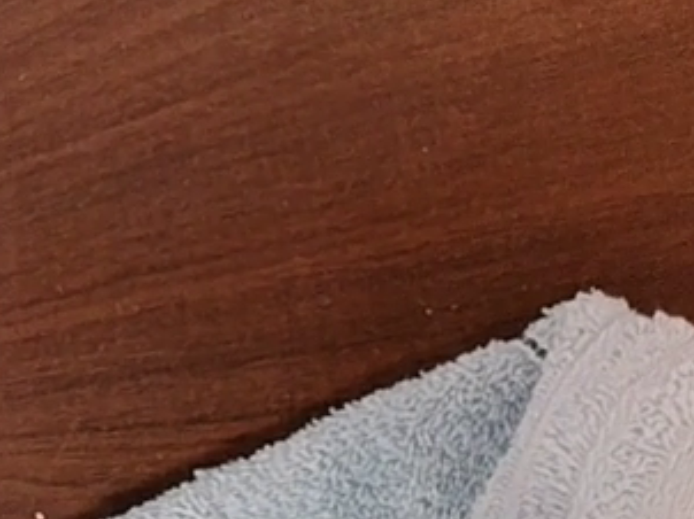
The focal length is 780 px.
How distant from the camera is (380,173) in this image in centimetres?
17.0

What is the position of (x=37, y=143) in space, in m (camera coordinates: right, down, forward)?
(-0.082, -0.033, 0.197)

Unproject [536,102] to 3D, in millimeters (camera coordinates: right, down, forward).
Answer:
(41, -34, 163)

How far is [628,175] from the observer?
6.12 inches

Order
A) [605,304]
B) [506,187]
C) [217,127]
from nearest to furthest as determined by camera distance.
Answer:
[605,304] → [506,187] → [217,127]

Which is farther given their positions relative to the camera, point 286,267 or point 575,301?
point 286,267

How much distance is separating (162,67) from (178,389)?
80 mm

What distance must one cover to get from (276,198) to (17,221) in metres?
0.074

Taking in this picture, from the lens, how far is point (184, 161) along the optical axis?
18.3 centimetres

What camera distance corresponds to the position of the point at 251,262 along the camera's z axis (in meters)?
0.174

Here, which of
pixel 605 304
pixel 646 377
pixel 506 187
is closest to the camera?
pixel 646 377

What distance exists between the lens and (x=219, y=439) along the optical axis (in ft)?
0.557

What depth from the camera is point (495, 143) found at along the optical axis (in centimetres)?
16.4

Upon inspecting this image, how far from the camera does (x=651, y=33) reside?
158mm

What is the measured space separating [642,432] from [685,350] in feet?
0.055

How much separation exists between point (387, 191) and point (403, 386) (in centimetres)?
4.3

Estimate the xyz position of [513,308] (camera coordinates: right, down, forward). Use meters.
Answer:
(0.034, 0.010, 0.157)

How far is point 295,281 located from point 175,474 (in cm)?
5.2

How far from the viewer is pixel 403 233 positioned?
166mm

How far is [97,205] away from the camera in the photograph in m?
0.188

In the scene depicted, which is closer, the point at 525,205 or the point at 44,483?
the point at 525,205

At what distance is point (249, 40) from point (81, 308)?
78mm

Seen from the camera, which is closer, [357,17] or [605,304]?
[605,304]
